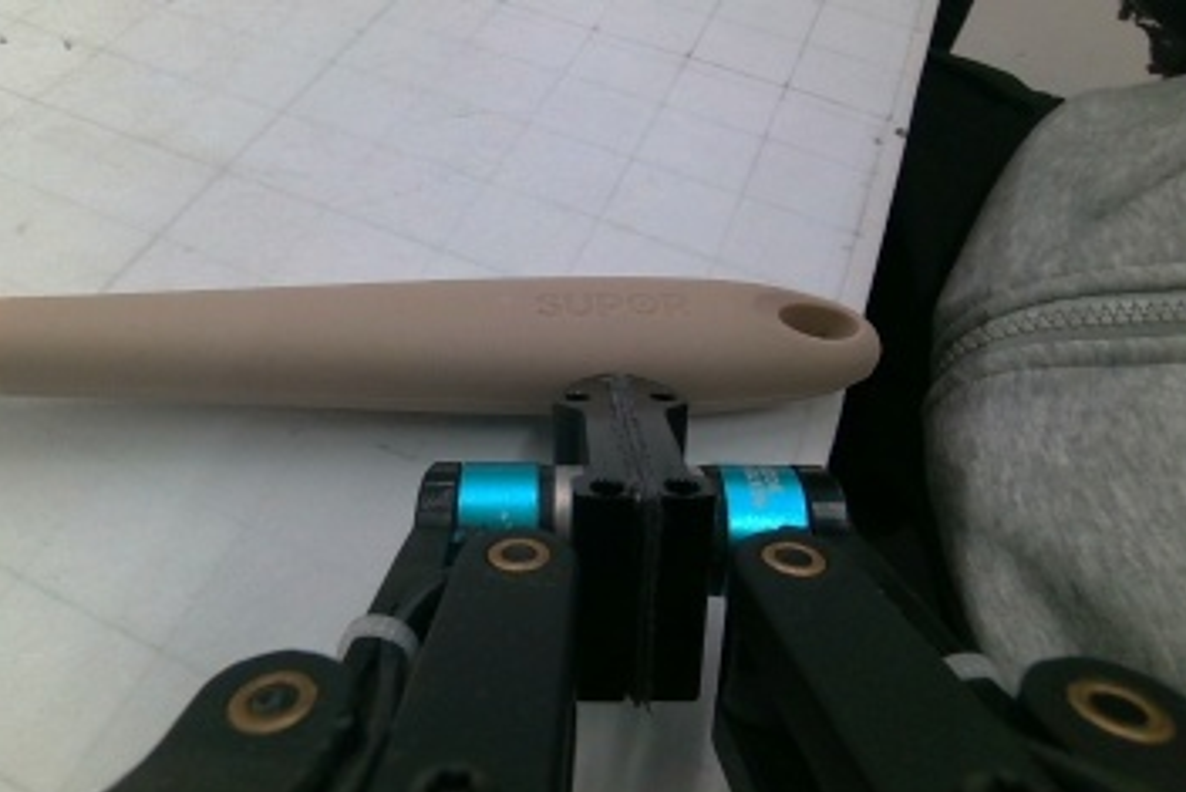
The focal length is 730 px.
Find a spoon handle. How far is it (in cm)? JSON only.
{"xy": [385, 345], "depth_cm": 9.5}
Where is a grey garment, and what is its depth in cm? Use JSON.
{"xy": [1110, 419], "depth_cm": 17.4}
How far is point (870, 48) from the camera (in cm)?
17.8
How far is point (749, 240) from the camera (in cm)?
14.1
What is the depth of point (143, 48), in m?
0.162
